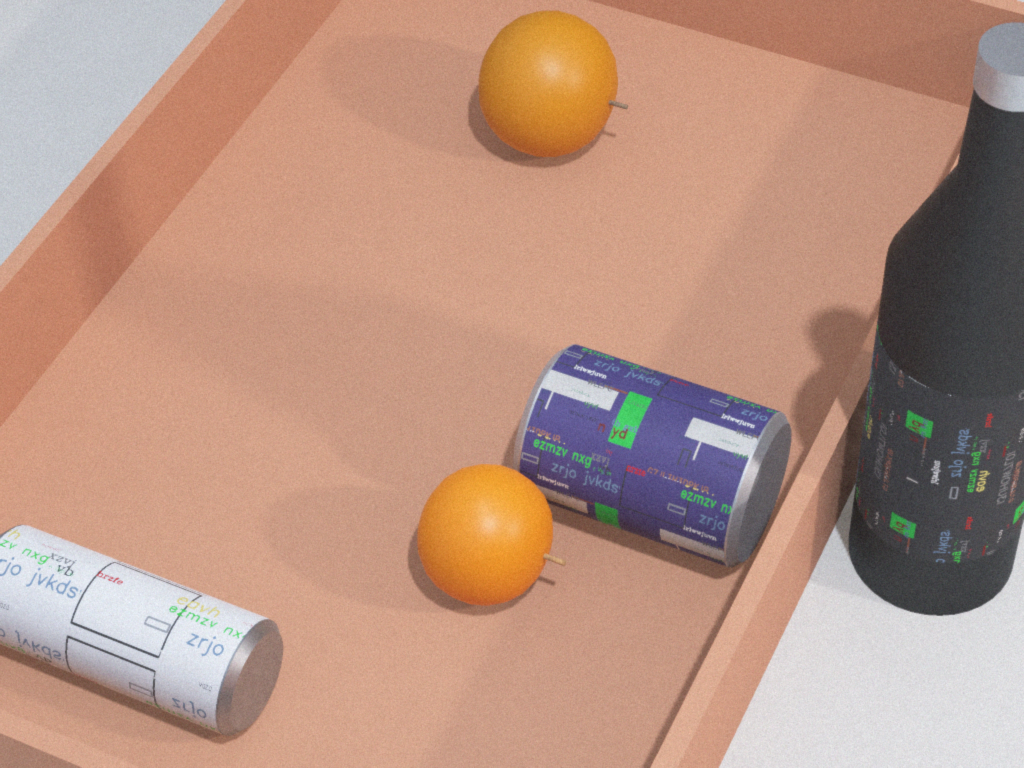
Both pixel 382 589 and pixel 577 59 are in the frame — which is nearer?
pixel 382 589

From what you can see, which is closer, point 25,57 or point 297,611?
point 297,611

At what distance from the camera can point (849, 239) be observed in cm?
120.3

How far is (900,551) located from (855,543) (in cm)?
3.6

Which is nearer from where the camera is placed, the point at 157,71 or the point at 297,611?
the point at 297,611

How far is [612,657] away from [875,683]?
117mm

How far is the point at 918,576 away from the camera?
103.1 cm

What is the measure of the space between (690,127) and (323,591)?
1.173 feet

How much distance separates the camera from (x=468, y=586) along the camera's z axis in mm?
1022

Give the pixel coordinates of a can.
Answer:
(136, 631)

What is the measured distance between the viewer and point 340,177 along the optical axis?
1.244 metres

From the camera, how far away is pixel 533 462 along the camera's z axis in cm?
104.8

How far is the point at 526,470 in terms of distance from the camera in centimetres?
105.2

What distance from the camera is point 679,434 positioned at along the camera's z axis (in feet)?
3.366

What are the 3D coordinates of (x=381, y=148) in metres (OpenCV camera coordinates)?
(-0.071, -0.127, 1.258)

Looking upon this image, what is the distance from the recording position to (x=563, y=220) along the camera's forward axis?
121.8 cm

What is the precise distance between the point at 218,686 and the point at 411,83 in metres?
0.436

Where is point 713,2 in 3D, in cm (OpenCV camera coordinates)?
(11.2, -21.2, 129.5)
